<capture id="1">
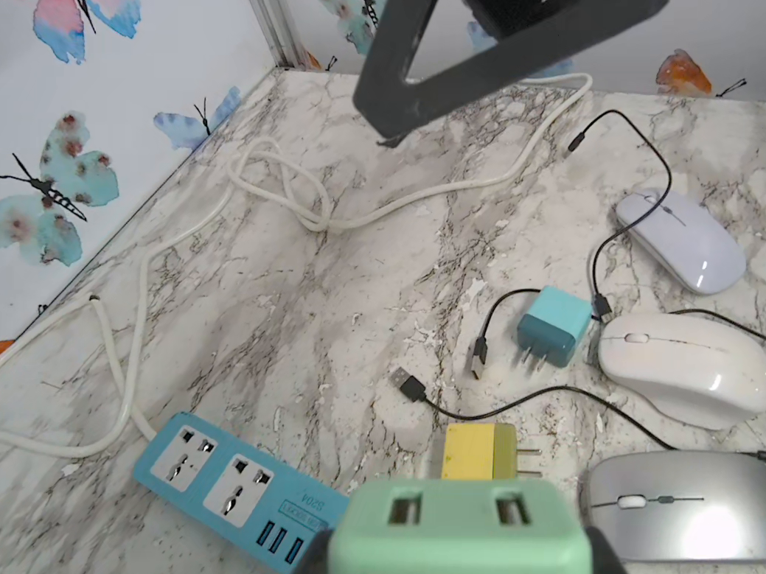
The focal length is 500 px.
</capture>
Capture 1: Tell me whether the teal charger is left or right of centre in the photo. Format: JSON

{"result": "right"}

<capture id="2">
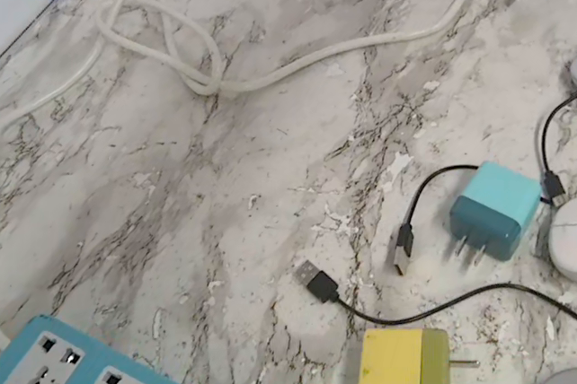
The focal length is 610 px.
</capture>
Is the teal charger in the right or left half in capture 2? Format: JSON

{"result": "right"}

